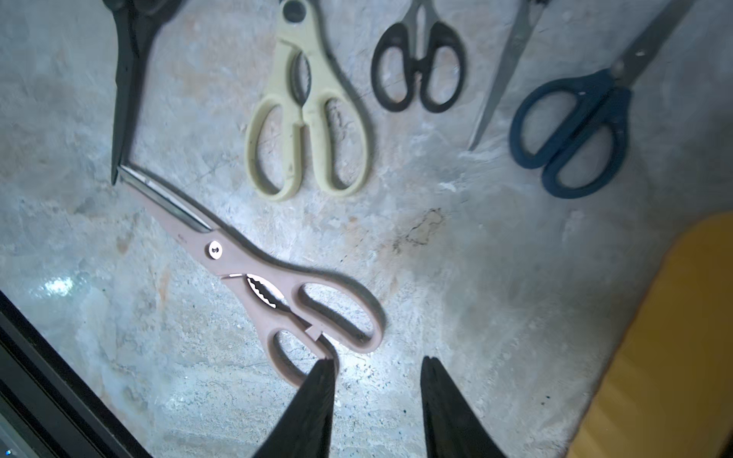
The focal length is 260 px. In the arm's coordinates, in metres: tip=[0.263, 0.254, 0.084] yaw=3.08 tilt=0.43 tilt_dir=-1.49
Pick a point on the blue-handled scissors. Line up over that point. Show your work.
Blue-handled scissors: pixel (601, 91)
Spot straight below the gripper: (382, 299)
Offset right in the picture: about 0.135 m
Offset up in the picture: about 0.126 m
Picture right, in the arm's axes = (cos(yaw), sin(yaw)) = (cos(3.08), sin(3.08)) = (-0.998, 0.062)
Picture up, in the arm's axes = (-sin(yaw), cos(yaw)) = (-0.062, -0.998)
Move = offset right * picture right + offset up * picture up = 0.135 * (-0.998, 0.062) + 0.126 * (-0.062, -0.998) = (-0.143, -0.117) m
Goal = tip + move = (0.263, 0.254) + (-0.143, -0.117) = (0.120, 0.137) m
Length of the move = sqrt((-0.143)^2 + (-0.117)^2) = 0.185 m
Lined up before the move (within 0.02 m)? 0.185 >= 0.02, so no
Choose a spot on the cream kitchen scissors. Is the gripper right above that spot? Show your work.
Cream kitchen scissors: pixel (299, 29)
Spot straight below the gripper: (382, 299)
Offset right in the picture: about -0.054 m
Offset up in the picture: about 0.167 m
Picture right, in the arm's axes = (cos(yaw), sin(yaw)) = (cos(3.08), sin(3.08)) = (-0.998, 0.062)
Picture up, in the arm's axes = (-sin(yaw), cos(yaw)) = (-0.062, -0.998)
Move = offset right * picture right + offset up * picture up = -0.054 * (-0.998, 0.062) + 0.167 * (-0.062, -0.998) = (0.044, -0.170) m
Goal = tip + move = (0.263, 0.254) + (0.044, -0.170) = (0.307, 0.084) m
Length of the move = sqrt(0.044^2 + (-0.170)^2) = 0.176 m
Lined up (within 0.02 m)? 0.176 >= 0.02, so no
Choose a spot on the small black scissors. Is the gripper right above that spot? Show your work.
Small black scissors: pixel (401, 35)
Spot straight below the gripper: (382, 299)
Offset right in the picture: about 0.012 m
Offset up in the picture: about 0.162 m
Picture right, in the arm's axes = (cos(yaw), sin(yaw)) = (cos(3.08), sin(3.08)) = (-0.998, 0.062)
Picture up, in the arm's axes = (-sin(yaw), cos(yaw)) = (-0.062, -0.998)
Move = offset right * picture right + offset up * picture up = 0.012 * (-0.998, 0.062) + 0.162 * (-0.062, -0.998) = (-0.022, -0.161) m
Goal = tip + move = (0.263, 0.254) + (-0.022, -0.161) = (0.241, 0.093) m
Length of the move = sqrt((-0.022)^2 + (-0.161)^2) = 0.162 m
Lined up (within 0.02 m)? 0.162 >= 0.02, so no
